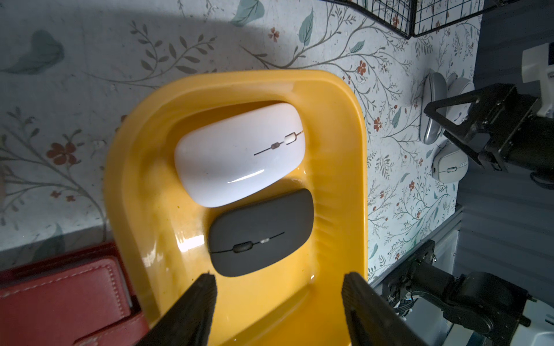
Which way — left or right — should the gripper slide to avoid the white mouse located at (233, 156)? Answer in JSON.
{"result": "right"}
Would the fingertips end up beyond the white mouse located at (233, 156) if the gripper moved forward exactly 3 centimeters? Answer in JSON.
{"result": false}
So in this frame, is the gripper off to the left or the right of the black mouse located at (256, 233)? Answer in JSON.
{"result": "right"}
Which way in the image, up or down, should the robot move the white mouse located at (233, 156) to put it at the black mouse located at (256, 233)? Answer in JSON.
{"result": "down"}
